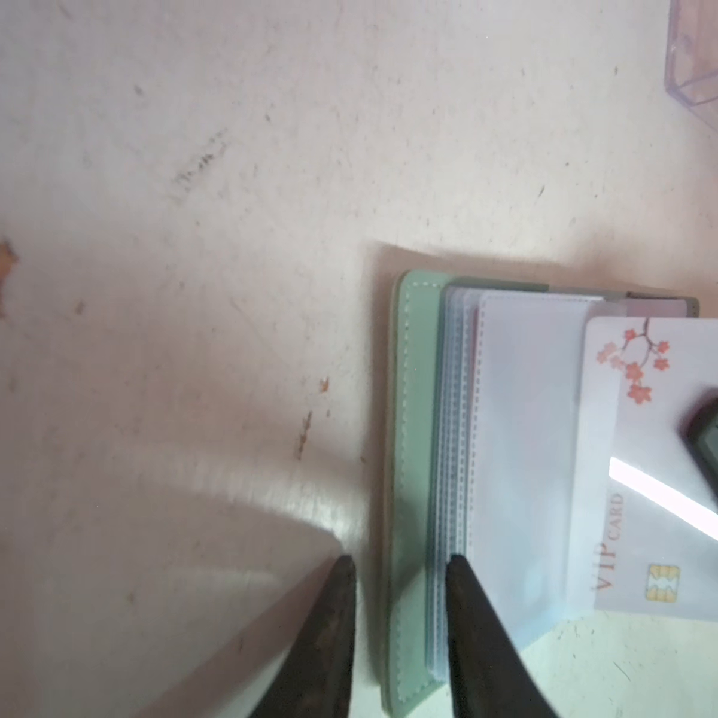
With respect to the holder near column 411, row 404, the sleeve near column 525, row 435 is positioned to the right in the frame.
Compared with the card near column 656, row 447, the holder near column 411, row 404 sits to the left in the photo.
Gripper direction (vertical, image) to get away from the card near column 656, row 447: down.
